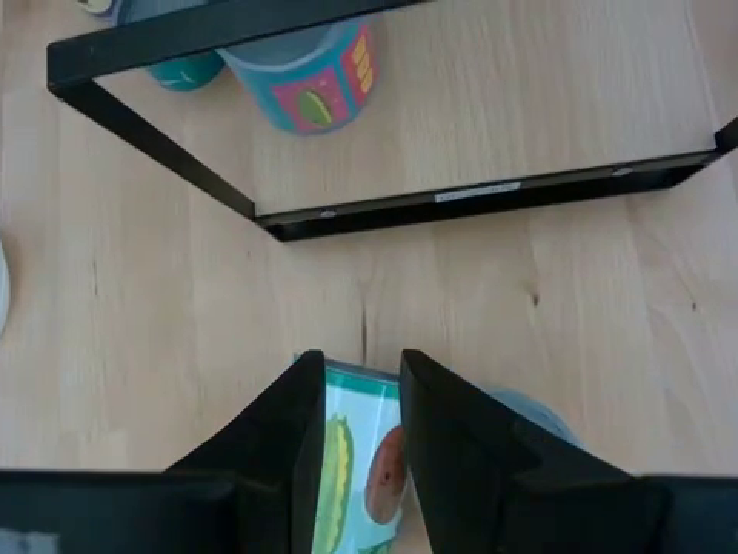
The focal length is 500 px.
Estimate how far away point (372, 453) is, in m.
0.20
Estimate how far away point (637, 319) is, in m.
0.24
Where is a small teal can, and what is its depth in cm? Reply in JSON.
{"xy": [303, 70], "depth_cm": 19.2}
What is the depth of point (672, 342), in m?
0.24
